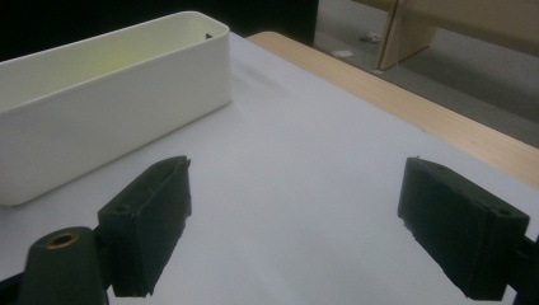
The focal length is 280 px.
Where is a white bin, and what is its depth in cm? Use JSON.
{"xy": [99, 93], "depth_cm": 24.8}
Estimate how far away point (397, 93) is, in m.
0.420
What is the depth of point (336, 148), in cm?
30.8
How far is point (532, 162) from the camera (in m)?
0.305
